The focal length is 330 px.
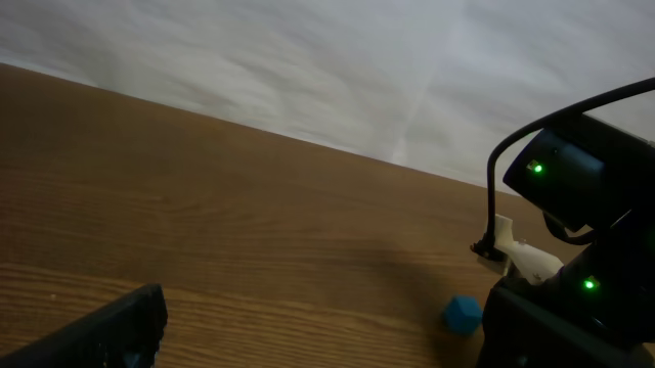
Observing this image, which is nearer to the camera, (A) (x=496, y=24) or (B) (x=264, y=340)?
(B) (x=264, y=340)

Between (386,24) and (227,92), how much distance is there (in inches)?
11.49

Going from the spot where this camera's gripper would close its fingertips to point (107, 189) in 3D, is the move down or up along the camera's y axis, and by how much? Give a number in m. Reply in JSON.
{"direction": "up", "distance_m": 0.030}

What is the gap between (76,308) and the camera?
0.245 meters

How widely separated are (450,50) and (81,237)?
23.22 inches

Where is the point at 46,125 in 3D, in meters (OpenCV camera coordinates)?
(-0.354, -0.077, 0.425)

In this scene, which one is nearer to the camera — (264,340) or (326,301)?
(264,340)

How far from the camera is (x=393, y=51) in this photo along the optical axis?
0.564 m

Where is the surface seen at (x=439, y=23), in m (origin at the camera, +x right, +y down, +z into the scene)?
(0.197, -0.268, 0.546)

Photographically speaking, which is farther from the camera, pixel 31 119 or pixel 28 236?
pixel 31 119

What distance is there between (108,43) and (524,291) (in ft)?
2.104

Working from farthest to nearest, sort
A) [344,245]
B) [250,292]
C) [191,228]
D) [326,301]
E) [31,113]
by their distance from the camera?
[31,113] > [344,245] > [191,228] > [326,301] > [250,292]

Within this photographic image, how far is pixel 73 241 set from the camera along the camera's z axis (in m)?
0.292

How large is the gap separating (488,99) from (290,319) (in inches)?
21.72

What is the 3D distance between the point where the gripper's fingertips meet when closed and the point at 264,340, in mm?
201

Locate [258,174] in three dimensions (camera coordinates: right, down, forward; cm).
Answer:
(-9.0, -1.5, 48.4)

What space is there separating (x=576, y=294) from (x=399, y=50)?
1.506ft

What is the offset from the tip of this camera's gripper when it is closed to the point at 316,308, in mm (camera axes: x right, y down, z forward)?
(-4, 81, 218)

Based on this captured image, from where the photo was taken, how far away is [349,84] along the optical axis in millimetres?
590

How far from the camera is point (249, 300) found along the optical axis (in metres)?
0.298

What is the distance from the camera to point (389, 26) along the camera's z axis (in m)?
0.543

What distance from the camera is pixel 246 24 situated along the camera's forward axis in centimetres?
52.5

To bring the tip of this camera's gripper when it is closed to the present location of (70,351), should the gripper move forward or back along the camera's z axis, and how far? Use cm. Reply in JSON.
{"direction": "back", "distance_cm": 3.1}

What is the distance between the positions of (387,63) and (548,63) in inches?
11.62

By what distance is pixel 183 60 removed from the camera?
54.7 centimetres

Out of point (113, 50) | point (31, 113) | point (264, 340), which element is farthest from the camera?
point (113, 50)

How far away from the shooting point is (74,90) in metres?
0.526
